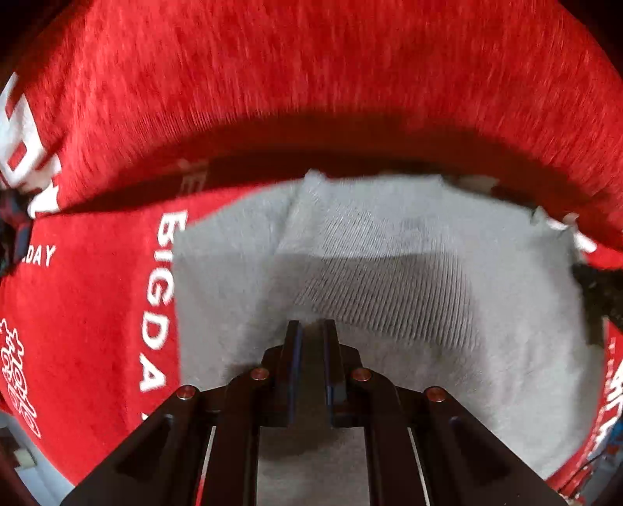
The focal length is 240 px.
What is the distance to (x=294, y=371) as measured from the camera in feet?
0.273

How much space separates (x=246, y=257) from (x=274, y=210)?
3.5 cm

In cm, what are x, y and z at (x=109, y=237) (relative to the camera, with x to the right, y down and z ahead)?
(-21.4, -2.6, 18.6)

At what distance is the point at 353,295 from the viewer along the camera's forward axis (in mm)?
133

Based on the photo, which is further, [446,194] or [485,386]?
[446,194]

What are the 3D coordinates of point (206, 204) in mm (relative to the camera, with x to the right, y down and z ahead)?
(-87, -47, 179)

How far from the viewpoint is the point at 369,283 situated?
0.443 ft

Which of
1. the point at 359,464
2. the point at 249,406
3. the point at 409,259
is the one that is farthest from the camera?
the point at 409,259

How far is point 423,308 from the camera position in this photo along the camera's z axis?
0.414ft

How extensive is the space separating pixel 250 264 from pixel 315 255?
39 millimetres

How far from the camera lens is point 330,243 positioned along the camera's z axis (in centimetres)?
14.0

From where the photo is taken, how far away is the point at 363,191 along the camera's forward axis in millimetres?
146

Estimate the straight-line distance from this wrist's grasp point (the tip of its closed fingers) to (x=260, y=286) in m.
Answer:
0.037

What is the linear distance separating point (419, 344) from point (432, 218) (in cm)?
8.4

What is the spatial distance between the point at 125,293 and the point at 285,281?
16.2 cm

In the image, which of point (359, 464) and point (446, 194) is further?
point (446, 194)

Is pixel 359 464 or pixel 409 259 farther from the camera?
pixel 409 259

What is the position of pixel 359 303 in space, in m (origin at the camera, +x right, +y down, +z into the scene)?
(0.026, 0.023, 0.132)

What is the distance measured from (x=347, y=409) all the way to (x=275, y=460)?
0.079 metres

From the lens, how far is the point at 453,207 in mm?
153

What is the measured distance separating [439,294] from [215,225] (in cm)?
15.2

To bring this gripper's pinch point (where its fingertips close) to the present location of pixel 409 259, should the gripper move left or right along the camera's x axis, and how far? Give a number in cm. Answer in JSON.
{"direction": "right", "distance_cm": 5.9}

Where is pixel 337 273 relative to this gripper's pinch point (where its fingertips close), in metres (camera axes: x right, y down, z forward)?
(0.013, -0.028, 0.006)

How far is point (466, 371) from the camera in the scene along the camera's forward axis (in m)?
0.106

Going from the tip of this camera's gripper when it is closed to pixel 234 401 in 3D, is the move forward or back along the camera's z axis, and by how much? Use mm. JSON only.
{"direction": "back", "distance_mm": 67}

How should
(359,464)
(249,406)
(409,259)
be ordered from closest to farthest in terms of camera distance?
(249,406), (359,464), (409,259)

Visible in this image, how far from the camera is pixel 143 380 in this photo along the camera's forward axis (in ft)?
0.467
